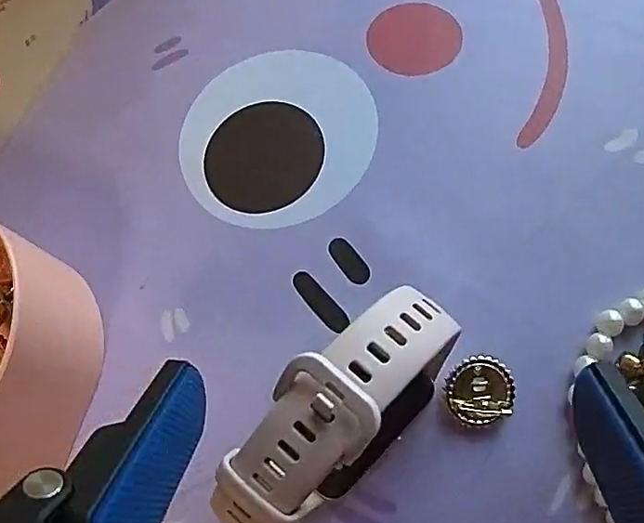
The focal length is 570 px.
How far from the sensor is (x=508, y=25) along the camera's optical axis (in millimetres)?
184

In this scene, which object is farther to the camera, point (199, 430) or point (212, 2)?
point (212, 2)

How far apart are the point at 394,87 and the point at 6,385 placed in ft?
0.490

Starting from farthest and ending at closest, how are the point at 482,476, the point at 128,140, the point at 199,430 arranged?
1. the point at 128,140
2. the point at 482,476
3. the point at 199,430

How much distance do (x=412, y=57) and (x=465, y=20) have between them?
2.5 centimetres

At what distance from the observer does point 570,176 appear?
0.541ft

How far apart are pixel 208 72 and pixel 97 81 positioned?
5.0 cm

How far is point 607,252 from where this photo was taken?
0.512 ft

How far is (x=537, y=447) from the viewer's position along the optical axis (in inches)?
5.69

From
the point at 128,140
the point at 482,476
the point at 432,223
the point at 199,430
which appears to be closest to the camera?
the point at 199,430

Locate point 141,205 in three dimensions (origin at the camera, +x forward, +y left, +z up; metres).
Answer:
(0.188, 0.062, 0.018)

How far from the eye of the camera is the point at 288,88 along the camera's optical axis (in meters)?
0.191

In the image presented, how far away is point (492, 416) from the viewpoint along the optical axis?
0.477 ft

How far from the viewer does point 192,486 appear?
0.158m

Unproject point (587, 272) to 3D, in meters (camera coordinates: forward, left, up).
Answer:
(0.156, -0.078, -0.004)

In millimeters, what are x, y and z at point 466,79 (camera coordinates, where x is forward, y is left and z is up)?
(181, -48, 61)

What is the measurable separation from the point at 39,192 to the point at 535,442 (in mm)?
190

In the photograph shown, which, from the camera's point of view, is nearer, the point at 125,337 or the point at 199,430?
the point at 199,430

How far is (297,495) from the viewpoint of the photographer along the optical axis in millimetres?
105

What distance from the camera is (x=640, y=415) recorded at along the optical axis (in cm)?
8.7

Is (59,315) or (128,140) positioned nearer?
(59,315)

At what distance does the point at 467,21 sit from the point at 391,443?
0.475 ft

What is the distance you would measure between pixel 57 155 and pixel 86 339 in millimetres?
79
